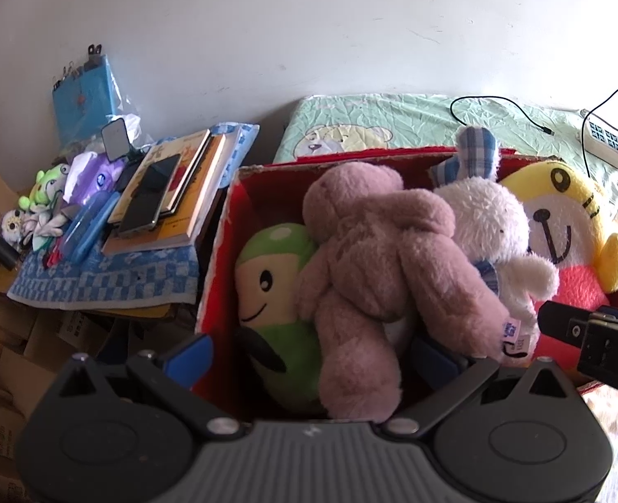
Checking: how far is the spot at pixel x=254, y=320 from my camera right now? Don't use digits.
Nineteen centimetres

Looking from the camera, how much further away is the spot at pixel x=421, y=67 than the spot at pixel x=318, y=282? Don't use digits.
Thirty-two centimetres

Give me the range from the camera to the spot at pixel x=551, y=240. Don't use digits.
Fifteen centimetres

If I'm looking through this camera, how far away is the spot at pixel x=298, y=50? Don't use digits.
Fifty centimetres

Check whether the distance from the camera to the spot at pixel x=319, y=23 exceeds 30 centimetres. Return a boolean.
True

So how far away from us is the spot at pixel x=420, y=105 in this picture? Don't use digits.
Fifty centimetres

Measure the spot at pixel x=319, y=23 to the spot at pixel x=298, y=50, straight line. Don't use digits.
Seven centimetres

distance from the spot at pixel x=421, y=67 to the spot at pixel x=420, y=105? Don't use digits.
Eight centimetres

